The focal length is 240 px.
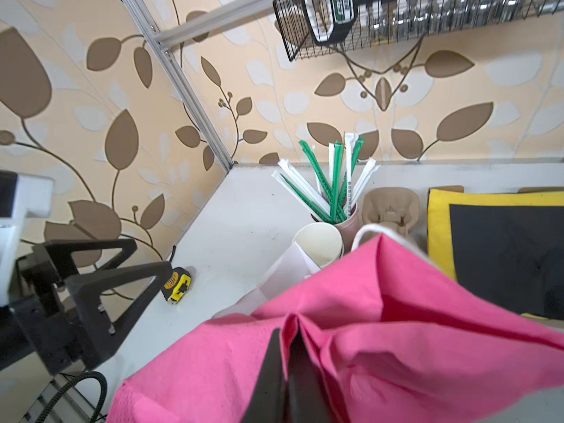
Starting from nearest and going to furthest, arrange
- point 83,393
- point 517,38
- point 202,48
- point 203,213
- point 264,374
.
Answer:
1. point 264,374
2. point 517,38
3. point 83,393
4. point 202,48
5. point 203,213

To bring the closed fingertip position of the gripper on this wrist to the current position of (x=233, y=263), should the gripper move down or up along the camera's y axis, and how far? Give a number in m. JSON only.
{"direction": "down", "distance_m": 0.076}

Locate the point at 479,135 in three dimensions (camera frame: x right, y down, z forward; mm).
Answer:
(455, -163, 532)

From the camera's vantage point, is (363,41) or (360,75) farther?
(360,75)

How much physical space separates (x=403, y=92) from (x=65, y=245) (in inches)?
25.42

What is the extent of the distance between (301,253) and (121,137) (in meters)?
0.65

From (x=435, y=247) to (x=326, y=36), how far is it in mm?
383

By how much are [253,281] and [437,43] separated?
595 millimetres

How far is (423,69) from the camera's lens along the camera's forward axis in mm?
486

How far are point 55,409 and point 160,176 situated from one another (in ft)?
1.81

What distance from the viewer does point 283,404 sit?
6.4 cm

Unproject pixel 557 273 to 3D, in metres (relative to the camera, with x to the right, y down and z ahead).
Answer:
(0.377, 0.079, 0.316)

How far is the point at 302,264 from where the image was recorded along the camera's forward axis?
234 millimetres

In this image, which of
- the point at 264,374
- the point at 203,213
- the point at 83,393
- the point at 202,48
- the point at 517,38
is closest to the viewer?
the point at 264,374

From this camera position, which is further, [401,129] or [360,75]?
[401,129]

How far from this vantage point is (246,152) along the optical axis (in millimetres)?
889

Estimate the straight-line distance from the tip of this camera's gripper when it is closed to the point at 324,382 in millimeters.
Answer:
24

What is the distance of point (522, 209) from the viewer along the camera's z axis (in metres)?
0.39

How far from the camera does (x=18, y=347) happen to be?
0.609 feet

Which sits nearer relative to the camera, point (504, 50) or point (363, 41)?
point (363, 41)

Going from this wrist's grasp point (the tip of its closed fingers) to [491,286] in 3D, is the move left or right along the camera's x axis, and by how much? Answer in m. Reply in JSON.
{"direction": "right", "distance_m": 0.302}

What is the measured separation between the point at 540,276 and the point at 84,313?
20.15 inches

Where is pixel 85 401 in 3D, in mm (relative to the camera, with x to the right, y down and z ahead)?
(-409, 369, 512)

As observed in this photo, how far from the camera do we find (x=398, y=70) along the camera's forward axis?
50.5 cm

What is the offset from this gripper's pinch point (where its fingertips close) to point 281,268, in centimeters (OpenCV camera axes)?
(-0.1, 0.3, 13.5)

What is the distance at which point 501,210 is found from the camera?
1.318 ft

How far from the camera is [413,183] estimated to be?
22.38 inches
